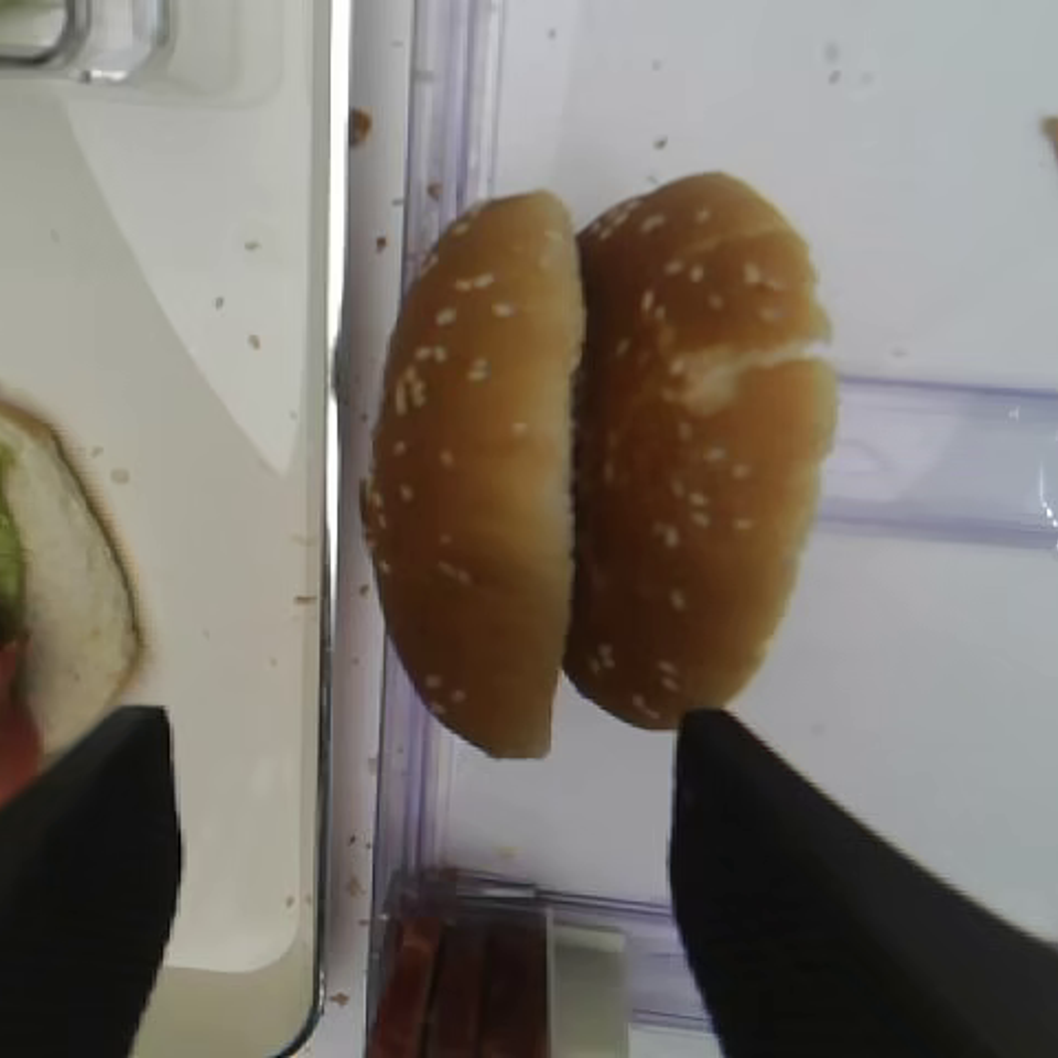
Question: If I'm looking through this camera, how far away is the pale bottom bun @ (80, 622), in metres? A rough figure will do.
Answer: approximately 0.24 metres

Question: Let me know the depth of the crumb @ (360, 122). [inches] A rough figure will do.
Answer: approximately 9 inches

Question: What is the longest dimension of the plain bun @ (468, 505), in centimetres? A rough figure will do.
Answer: approximately 8 centimetres

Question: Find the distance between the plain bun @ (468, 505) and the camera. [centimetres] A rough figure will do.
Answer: approximately 14 centimetres

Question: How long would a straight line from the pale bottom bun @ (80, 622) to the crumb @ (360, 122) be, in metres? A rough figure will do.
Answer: approximately 0.13 metres

